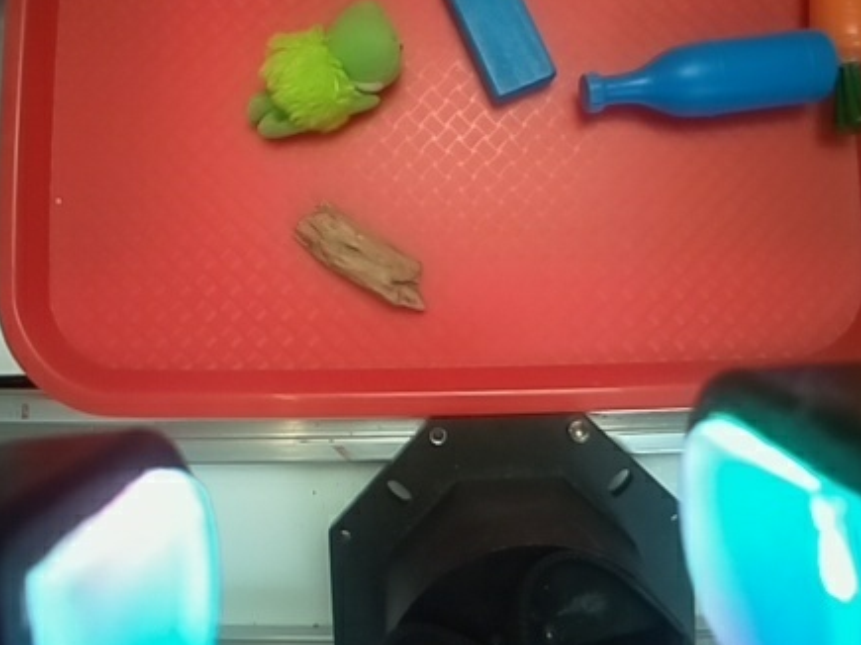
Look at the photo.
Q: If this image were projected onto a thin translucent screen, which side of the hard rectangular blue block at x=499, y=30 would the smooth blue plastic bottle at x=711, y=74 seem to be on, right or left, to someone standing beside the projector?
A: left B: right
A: B: right
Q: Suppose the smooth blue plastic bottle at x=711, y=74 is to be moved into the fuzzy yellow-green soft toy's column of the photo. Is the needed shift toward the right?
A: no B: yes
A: A: no
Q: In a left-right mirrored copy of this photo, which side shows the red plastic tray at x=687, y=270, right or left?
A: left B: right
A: A: left
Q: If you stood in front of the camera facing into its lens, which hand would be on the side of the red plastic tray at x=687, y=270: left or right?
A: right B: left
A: B: left
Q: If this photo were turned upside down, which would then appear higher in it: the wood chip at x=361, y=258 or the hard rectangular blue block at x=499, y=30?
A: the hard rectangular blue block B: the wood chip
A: B: the wood chip
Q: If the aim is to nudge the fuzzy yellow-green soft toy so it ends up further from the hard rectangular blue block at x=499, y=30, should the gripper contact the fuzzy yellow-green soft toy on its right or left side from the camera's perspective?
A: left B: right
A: B: right
